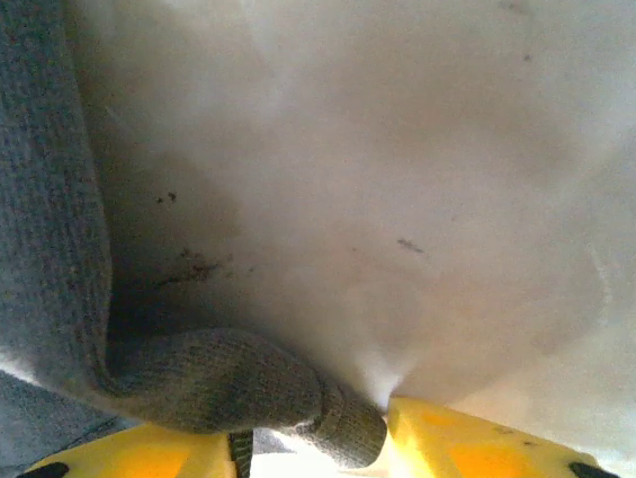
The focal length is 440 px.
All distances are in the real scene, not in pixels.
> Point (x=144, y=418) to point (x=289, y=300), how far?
They're about 31 mm apart.
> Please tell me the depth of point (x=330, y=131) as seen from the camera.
Depth: 62 mm.
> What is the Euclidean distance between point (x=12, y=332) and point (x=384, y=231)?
They're about 55 mm apart.
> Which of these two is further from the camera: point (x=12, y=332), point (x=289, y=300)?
Point (x=289, y=300) is deeper.
